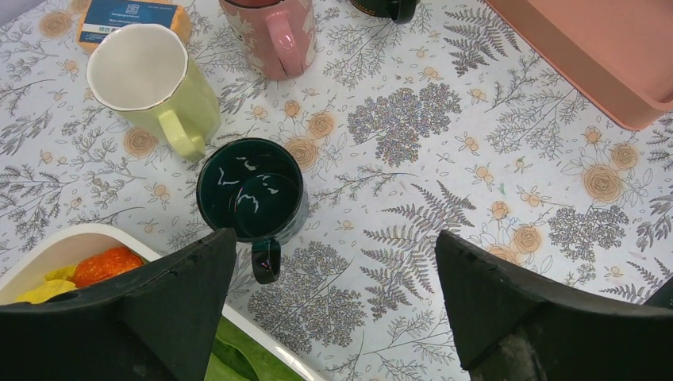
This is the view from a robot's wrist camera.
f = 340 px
Input: If this photo were flipped horizontally, which side of the light green mug at pixel [146, 79] would the pink mug at pixel [274, 28] appear on, right or left?
Output: left
Input: Rotate the picture so its left edge becomes the top. Is the light green mug at pixel [146, 79] now above or below the pink mug at pixel [274, 28]?
Output: above
